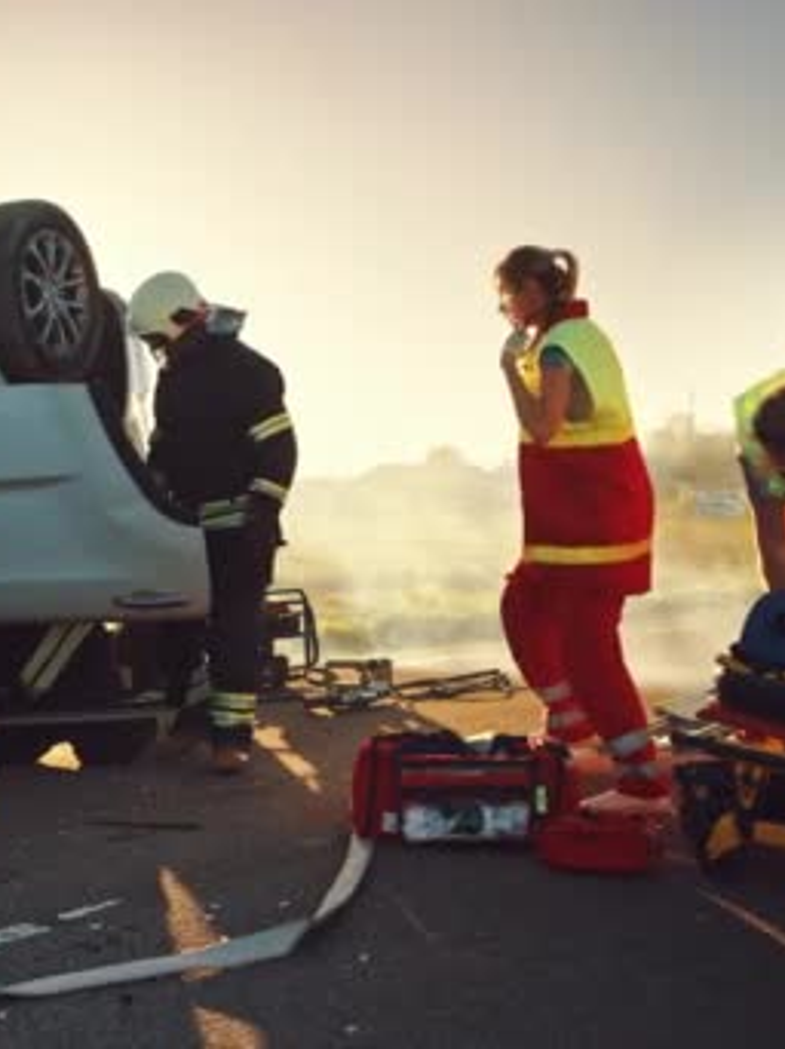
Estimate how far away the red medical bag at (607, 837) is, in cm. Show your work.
Edges: (535, 836), (664, 850)
Physical span ≈ 32.5 cm
Span in the image = √((664 - 535)² + (850 - 836)²) = 130 px
Focal length ≈ 1590 px
Distance from the camera = focal length · physical span / span in the image = 1590 · 32.5 / 130 = 397.5 cm
